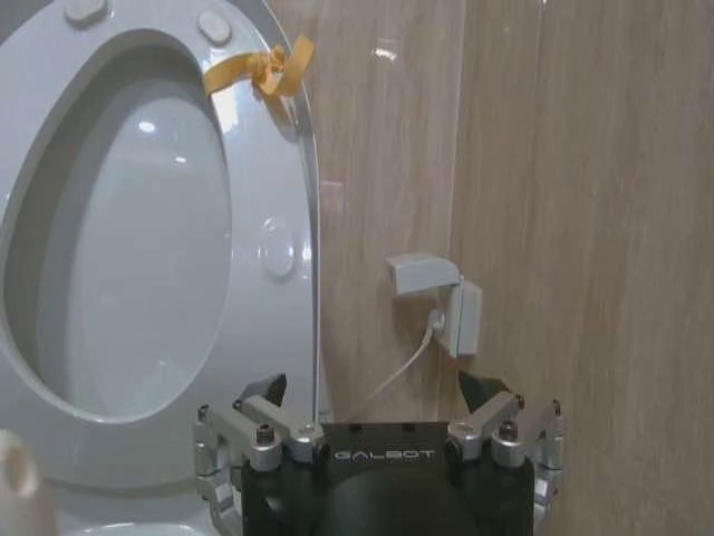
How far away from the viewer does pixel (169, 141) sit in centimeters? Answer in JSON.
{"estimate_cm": 40.9}
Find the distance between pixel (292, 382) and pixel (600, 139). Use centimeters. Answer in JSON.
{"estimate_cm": 38.2}
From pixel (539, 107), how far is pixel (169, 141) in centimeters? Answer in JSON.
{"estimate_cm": 47.9}
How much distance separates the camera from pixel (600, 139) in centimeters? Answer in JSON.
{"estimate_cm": 39.1}
